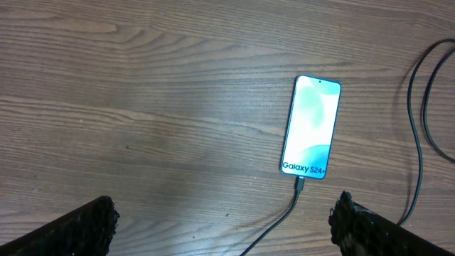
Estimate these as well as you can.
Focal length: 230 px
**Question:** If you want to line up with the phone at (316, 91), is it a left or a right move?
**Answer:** right

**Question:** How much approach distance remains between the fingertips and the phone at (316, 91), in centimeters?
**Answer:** 28.2 cm in the pointing direction.

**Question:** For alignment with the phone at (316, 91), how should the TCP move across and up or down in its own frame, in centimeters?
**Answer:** Move the gripper 14.0 cm right and 3.6 cm down.

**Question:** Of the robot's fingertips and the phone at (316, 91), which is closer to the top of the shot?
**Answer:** The phone at (316, 91) is nearer the top of the shot than the robot's fingertips.

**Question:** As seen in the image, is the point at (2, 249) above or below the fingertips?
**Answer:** In the image, the point at (2, 249) is below the fingertips.

